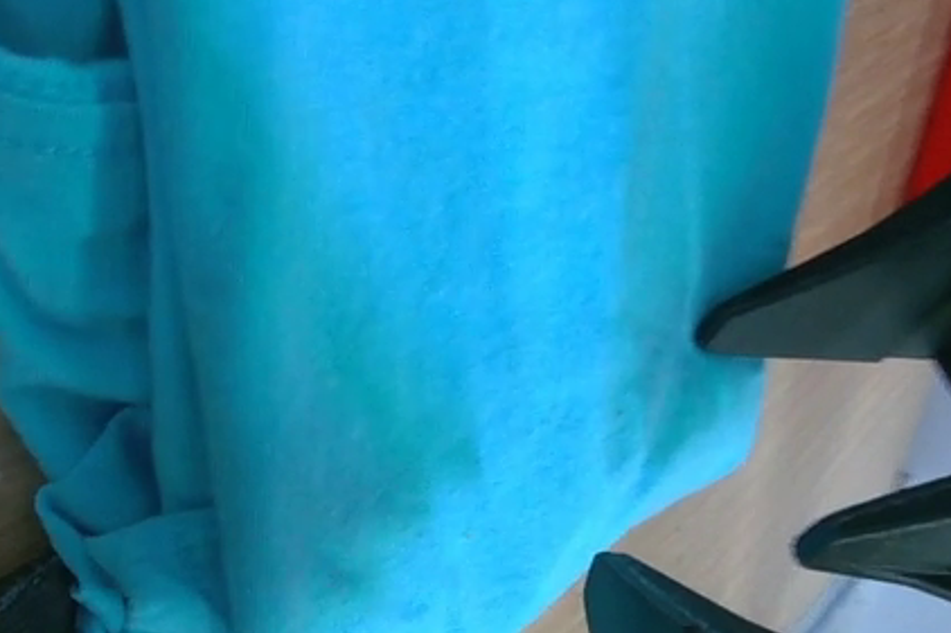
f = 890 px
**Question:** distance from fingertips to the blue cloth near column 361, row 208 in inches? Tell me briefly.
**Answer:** 2.3 inches from the fingertips.

